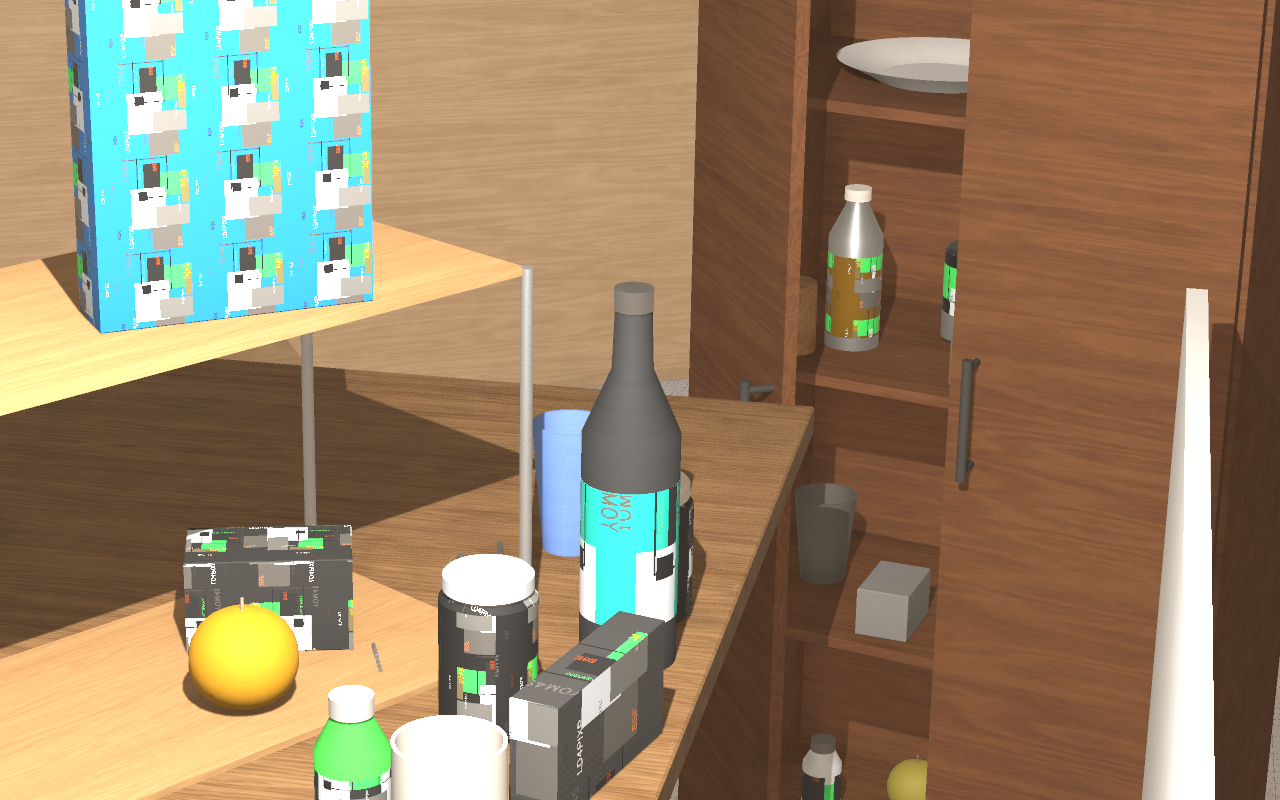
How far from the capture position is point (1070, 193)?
281.0 cm

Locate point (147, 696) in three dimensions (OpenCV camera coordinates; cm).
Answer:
(-36.8, 22.1, 205.9)

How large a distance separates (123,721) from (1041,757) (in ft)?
4.250

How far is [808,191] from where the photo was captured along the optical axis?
10.706 feet

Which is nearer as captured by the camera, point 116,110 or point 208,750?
point 116,110

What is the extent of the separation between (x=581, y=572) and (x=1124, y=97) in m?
0.932

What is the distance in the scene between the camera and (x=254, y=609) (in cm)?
203.1

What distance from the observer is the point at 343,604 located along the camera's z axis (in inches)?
83.93

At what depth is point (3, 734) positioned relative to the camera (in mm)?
1995

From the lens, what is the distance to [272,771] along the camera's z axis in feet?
6.430

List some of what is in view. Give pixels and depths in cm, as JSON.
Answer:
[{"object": "box", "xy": [275, 578], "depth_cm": 211.9}]

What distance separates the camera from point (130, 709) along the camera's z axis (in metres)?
2.038

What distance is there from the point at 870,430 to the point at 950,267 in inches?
12.97

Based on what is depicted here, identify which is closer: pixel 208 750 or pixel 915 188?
pixel 208 750

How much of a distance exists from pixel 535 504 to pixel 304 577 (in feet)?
1.246

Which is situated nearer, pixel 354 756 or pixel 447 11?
pixel 354 756

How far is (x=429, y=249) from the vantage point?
6.882ft

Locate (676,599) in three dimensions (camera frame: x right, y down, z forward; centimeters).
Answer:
(2.8, 15.4, 213.3)
